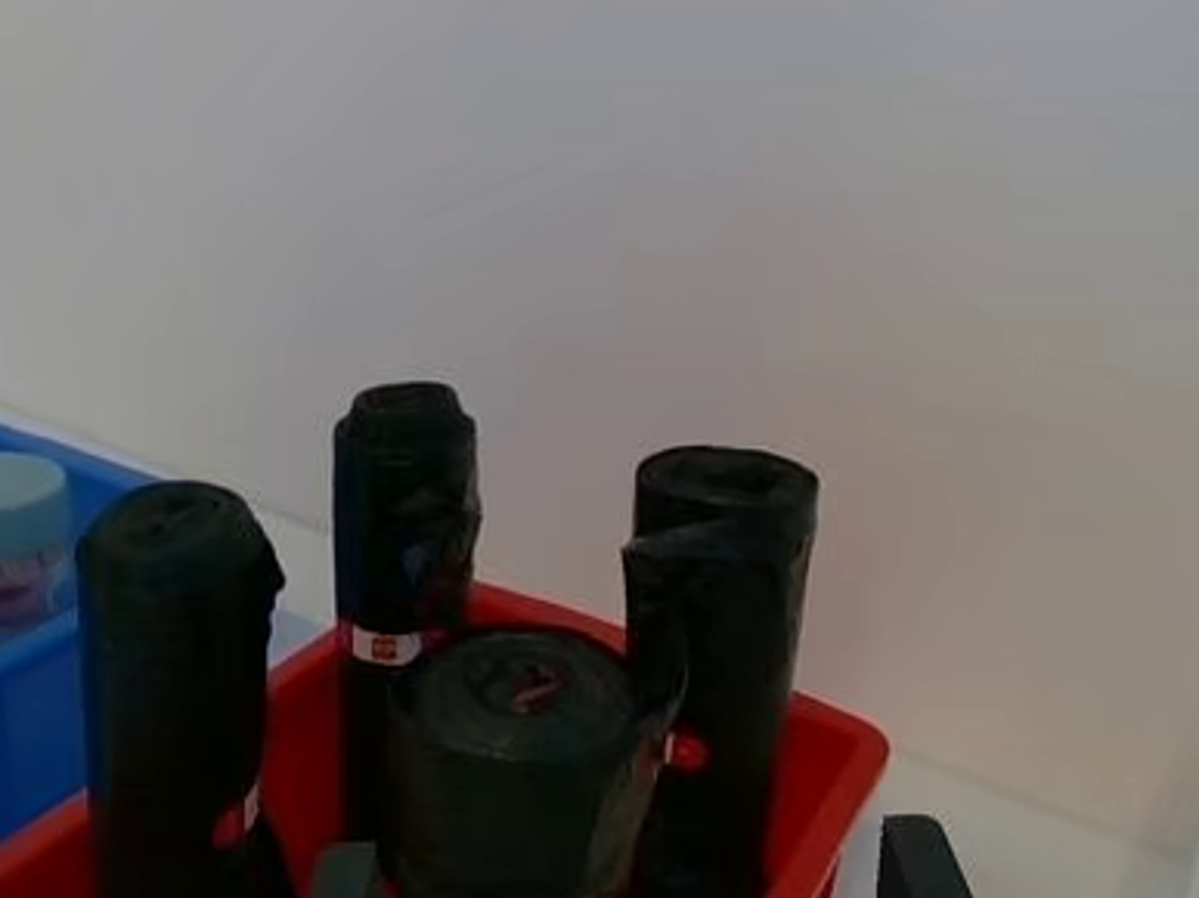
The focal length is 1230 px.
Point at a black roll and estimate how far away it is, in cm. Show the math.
Pixel: (178, 565)
Opposite edges: (90, 794), (254, 787)
Size in pixels = √((254 − 90)² + (794 − 787)²) = 164 px
Real size ≈ 3.6 cm
Depth = focal length × real size ÷ size in pixels = 1230 × 3.6 ÷ 164 = 27.0 cm
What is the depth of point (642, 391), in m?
0.493
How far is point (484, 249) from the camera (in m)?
0.506
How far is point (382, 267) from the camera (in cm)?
53.6
